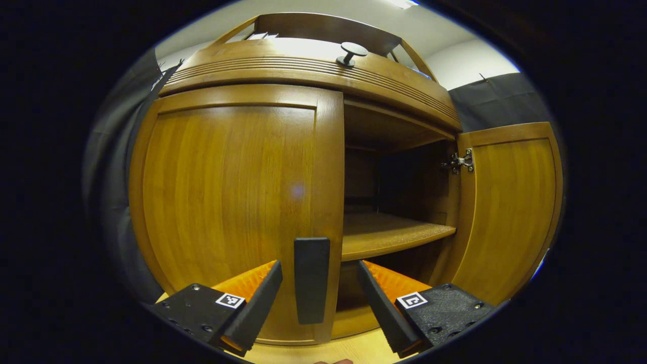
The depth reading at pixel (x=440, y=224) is twenty-seven centimetres.
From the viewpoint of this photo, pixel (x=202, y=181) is thirteen centimetres away.
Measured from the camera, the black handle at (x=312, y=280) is fourteen centimetres away.
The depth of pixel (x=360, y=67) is eighteen centimetres.
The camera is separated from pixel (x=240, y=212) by fourteen centimetres.
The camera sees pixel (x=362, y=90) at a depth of eighteen centimetres.
